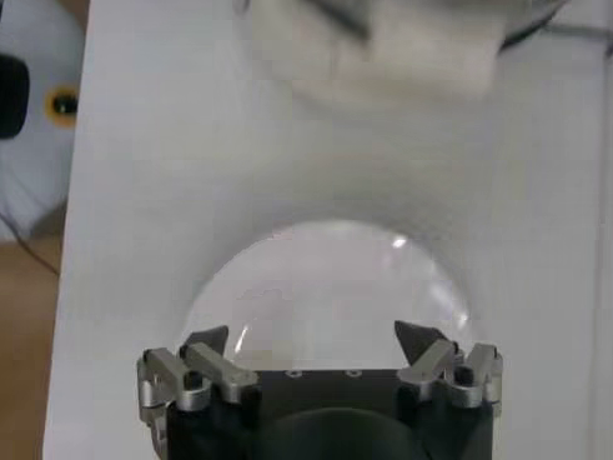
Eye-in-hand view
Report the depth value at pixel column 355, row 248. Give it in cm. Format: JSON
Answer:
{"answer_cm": 41.8}
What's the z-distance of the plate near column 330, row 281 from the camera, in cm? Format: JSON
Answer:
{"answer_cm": 41.9}
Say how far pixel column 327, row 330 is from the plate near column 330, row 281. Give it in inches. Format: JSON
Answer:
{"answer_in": 1.9}
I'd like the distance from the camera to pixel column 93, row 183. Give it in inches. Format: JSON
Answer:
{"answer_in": 15.0}
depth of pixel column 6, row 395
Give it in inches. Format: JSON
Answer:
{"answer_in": 39.8}
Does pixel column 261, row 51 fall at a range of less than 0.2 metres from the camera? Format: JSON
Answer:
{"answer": false}
